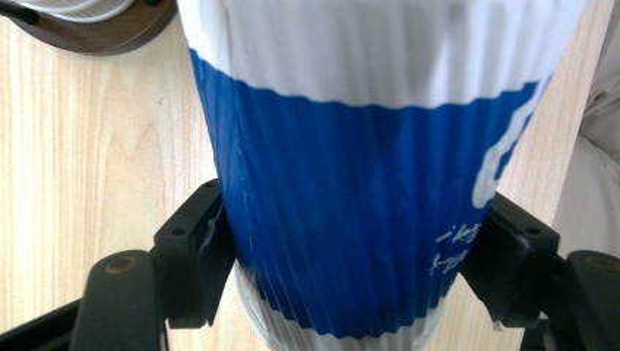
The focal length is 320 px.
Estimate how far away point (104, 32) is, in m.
0.162
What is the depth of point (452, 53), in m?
0.039
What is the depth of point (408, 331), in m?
0.067
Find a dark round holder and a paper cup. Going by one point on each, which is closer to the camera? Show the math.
Dark round holder: pixel (110, 37), depth ≈ 16.3 cm
Paper cup: pixel (370, 97), depth ≈ 4.1 cm
Comparison: 4.1 < 16.3
Closer to the camera: paper cup
